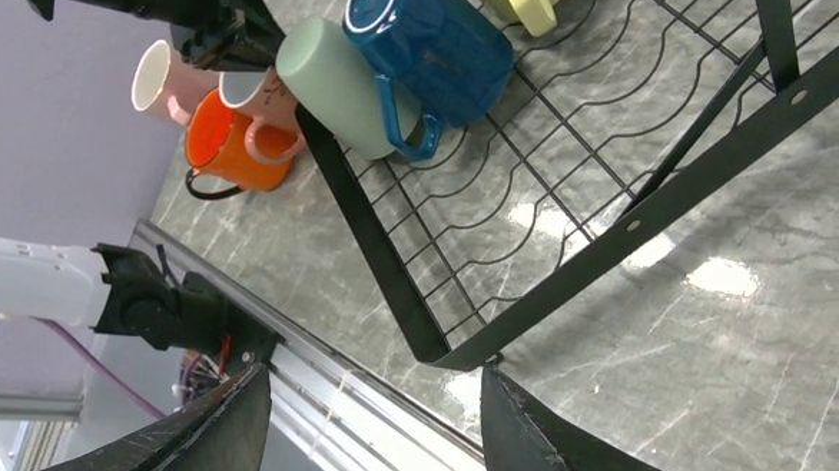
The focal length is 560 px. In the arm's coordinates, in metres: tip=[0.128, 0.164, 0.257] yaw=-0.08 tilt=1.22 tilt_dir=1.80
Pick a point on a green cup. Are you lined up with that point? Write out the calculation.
Green cup: pixel (321, 69)
Where the gripper would land if lowered vertically: (660, 416)
Gap right in the image: about -0.167 m
Gap up in the image: about 0.244 m
Image right, in the arm's axes = (cos(yaw), sin(yaw)) = (cos(-0.08), sin(-0.08)) = (0.997, -0.080)
Image up, in the arm's axes = (-sin(yaw), cos(yaw)) = (0.080, 0.997)
Move = gap right * image right + gap up * image up = -0.167 * (0.997, -0.080) + 0.244 * (0.080, 0.997) = (-0.147, 0.257) m
Goal = tip + move = (0.128, 0.164) + (-0.147, 0.257) = (-0.019, 0.421) m
Distance to move = sqrt((-0.147)^2 + 0.257^2) = 0.296 m
Lined up (within 0.02 m)? 0.296 >= 0.02, so no
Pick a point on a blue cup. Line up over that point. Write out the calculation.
Blue cup: pixel (411, 23)
Where the gripper would land if lowered vertically: (660, 416)
Gap right in the image: about -0.087 m
Gap up in the image: about 0.241 m
Image right, in the arm's axes = (cos(yaw), sin(yaw)) = (cos(-0.08), sin(-0.08)) = (0.997, -0.080)
Image up, in the arm's axes = (-sin(yaw), cos(yaw)) = (0.080, 0.997)
Move = gap right * image right + gap up * image up = -0.087 * (0.997, -0.080) + 0.241 * (0.080, 0.997) = (-0.067, 0.247) m
Goal = tip + move = (0.128, 0.164) + (-0.067, 0.247) = (0.061, 0.411) m
Distance to move = sqrt((-0.067)^2 + 0.247^2) = 0.256 m
Lined up already (within 0.02 m)? 0.256 >= 0.02, so no
